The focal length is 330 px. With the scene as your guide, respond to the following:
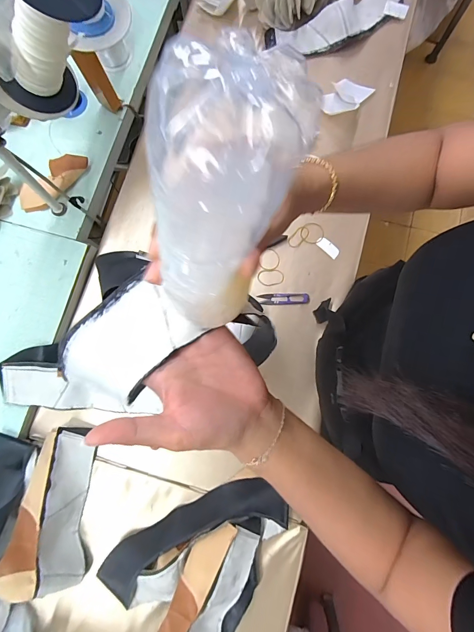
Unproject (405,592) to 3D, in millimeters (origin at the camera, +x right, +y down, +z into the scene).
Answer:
(128, 209, 271)

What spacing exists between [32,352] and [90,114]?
0.512 metres

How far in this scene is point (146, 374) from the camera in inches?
9.96

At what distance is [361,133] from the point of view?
73.3 cm

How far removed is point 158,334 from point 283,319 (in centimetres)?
41.8

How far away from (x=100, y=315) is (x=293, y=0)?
0.809 meters

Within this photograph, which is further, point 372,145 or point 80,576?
point 80,576

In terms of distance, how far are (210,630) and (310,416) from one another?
0.364 meters

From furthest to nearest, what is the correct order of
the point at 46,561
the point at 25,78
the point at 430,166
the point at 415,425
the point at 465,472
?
1. the point at 46,561
2. the point at 25,78
3. the point at 430,166
4. the point at 415,425
5. the point at 465,472

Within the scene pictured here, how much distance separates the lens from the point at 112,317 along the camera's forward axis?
0.899ft

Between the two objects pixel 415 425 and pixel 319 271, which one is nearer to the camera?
pixel 415 425

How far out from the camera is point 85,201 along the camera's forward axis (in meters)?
0.646

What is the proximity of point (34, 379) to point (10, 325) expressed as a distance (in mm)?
119

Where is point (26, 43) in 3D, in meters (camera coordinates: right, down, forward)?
(-0.242, -0.313, 0.350)

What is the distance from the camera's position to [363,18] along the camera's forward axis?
0.701 metres

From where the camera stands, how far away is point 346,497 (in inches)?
11.49

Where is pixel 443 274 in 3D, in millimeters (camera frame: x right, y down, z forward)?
(150, -31, 239)

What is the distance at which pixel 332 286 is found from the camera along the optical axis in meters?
0.663

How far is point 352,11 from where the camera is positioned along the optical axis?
27.09 inches

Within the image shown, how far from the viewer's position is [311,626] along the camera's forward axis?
48.49 inches

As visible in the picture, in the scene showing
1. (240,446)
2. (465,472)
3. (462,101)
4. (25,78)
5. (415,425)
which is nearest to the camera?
(465,472)

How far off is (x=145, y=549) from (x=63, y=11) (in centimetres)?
73.8

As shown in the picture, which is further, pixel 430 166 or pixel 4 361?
pixel 4 361
